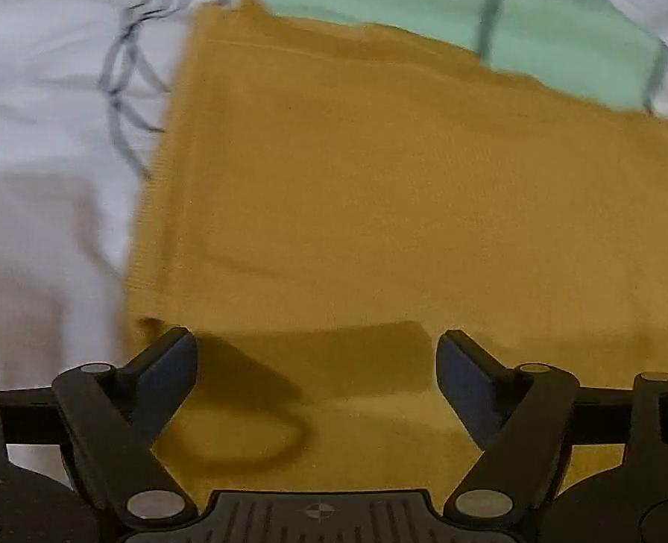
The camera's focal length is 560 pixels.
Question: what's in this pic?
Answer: A black two-fingered gripper is held open over a mustard-yellow piece of fabric, which lies on white cloth with dark line markings and a mint-green area at the top.

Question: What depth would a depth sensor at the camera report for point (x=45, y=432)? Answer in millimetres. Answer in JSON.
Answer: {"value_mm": 89}

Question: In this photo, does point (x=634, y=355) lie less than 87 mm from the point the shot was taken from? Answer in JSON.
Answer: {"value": false}

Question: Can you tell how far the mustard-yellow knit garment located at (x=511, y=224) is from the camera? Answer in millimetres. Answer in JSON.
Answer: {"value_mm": 199}

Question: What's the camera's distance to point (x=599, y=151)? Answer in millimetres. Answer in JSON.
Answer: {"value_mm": 225}

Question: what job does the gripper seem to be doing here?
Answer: It looks like it's about to handle the cloth, maybe to fold it or pick it up.

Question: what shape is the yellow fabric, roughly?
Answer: It looks roughly rectangular, though part of it is out of frame.

